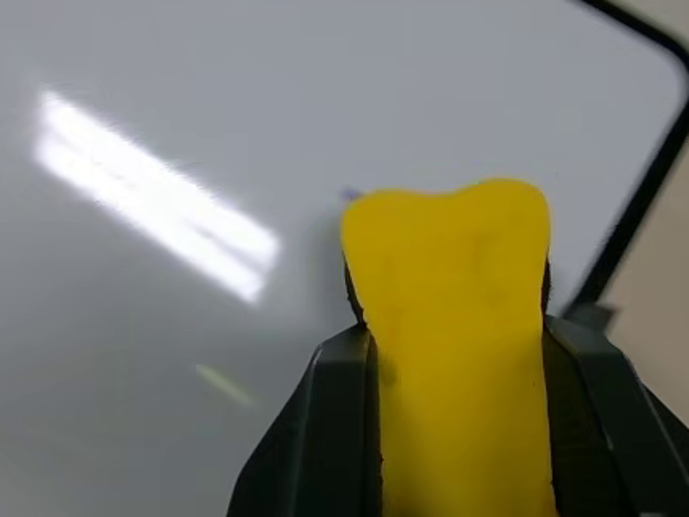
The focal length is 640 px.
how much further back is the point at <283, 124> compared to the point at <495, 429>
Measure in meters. The front-to-back separation from the point at <495, 429> back to the point at <283, 124> is 0.045 m.
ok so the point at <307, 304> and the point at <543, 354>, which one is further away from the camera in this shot Comparing the point at <543, 354> and the point at <307, 304>, the more distant object is the point at <307, 304>.
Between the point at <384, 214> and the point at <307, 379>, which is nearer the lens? Of the point at <307, 379> and the point at <384, 214>, the one in front from the camera's view is the point at <307, 379>.
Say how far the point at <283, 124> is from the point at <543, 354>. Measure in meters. The direct distance between the point at <283, 124> and the point at <543, 354> works out to 0.071 m.
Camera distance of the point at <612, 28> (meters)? The distance between the lens and the point at <612, 28> is 0.137 m.
